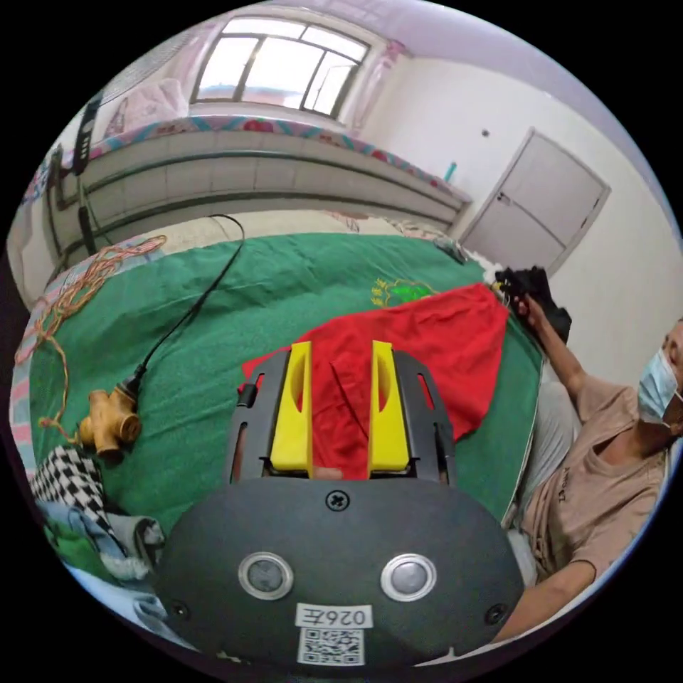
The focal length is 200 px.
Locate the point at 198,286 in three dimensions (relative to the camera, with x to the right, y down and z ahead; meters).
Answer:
(-0.225, -0.095, 0.256)

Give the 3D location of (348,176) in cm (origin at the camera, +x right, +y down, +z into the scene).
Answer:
(3.0, -101.3, 93.5)

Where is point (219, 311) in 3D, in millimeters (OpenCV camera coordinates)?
(-187, -54, 266)

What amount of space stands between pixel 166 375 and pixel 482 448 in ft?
1.539

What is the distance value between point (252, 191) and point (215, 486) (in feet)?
3.699

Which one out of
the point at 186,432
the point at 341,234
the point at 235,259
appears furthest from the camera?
the point at 341,234

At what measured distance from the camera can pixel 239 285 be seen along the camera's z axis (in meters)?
0.292

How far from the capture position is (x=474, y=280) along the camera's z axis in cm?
68.6

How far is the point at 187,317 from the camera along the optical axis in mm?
239

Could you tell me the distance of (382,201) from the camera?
48.68 inches

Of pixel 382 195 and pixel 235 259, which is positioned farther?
pixel 382 195

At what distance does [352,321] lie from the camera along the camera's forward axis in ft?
0.966

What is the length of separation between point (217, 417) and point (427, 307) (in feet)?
1.398

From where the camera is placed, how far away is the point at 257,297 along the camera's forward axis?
303 mm

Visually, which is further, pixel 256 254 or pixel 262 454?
pixel 256 254

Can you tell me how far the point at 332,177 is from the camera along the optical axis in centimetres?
89.6

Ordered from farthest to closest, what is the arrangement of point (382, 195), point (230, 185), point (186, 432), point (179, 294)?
point (382, 195) → point (230, 185) → point (179, 294) → point (186, 432)

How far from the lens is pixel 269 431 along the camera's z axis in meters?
0.070

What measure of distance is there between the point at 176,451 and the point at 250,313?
21.6 centimetres

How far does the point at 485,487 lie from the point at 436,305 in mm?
382

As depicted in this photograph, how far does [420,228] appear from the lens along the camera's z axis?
0.885m

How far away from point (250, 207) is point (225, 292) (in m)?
0.873
